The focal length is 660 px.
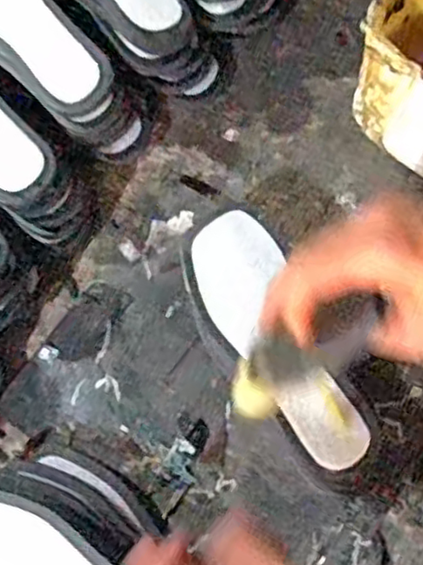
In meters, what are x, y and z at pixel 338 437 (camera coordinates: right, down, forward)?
(0.094, 0.115, 0.481)

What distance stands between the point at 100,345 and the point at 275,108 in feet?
0.92

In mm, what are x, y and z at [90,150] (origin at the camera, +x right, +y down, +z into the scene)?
(-111, -119, 623)

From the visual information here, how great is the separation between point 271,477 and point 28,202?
0.31 meters

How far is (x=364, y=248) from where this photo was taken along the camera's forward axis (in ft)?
1.09

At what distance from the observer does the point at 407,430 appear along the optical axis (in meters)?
0.55

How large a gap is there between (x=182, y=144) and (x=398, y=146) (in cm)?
20.3

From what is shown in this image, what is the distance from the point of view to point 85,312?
607mm

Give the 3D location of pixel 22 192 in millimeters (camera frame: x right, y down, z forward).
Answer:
(-157, -73, 565)

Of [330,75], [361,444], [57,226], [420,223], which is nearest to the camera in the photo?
[420,223]

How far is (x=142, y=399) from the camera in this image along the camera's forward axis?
576 mm

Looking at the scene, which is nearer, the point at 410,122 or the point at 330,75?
the point at 410,122

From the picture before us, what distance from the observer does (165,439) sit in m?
0.56

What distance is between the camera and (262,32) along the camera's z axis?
65.5 centimetres

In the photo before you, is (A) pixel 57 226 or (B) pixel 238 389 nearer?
(B) pixel 238 389

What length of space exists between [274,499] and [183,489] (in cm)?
7.6

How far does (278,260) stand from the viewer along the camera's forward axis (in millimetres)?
531

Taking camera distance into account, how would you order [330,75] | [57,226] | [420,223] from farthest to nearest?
[330,75]
[57,226]
[420,223]

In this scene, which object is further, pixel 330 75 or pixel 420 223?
pixel 330 75

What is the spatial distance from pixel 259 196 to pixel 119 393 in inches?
8.91

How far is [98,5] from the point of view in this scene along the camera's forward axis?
0.60 m

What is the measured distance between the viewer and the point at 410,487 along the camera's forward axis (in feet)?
1.77

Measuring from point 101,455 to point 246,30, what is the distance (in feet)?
1.37
